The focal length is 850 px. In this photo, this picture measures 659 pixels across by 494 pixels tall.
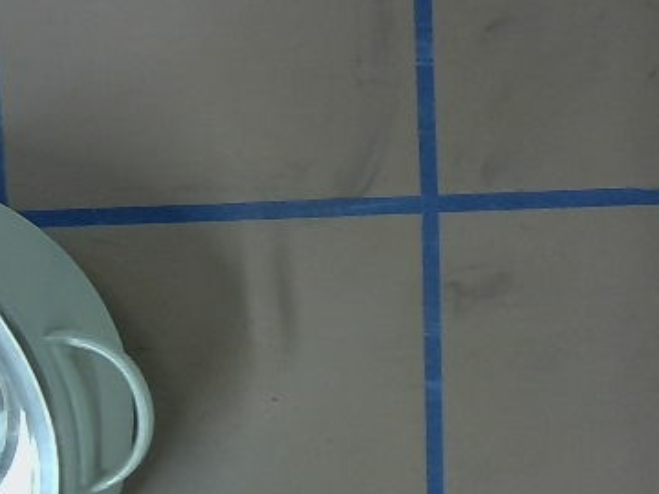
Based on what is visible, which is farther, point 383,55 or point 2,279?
point 383,55

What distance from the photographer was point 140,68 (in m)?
0.475

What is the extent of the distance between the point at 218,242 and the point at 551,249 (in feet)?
0.618

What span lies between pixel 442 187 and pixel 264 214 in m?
0.101

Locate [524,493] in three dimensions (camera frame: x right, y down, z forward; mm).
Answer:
(114, 144, 489)

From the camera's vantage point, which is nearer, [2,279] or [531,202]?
[2,279]

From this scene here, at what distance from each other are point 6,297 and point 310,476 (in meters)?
0.213

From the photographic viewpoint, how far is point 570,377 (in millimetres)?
483

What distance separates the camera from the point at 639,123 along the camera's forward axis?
47.2cm

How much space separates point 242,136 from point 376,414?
0.579 ft

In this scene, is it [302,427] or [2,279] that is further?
[302,427]

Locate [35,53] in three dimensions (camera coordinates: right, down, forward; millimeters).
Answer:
(-163, -107, 475)

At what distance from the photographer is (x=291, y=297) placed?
1.583ft

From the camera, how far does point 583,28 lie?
0.468m

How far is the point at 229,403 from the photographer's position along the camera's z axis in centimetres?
48.8

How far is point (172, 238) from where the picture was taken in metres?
0.481

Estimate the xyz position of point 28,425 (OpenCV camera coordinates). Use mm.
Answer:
(-126, 75, 352)

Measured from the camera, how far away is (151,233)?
18.95 inches

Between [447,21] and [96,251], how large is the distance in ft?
0.771

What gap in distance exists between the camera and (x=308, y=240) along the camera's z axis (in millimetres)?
480

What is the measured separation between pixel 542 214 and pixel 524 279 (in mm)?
37
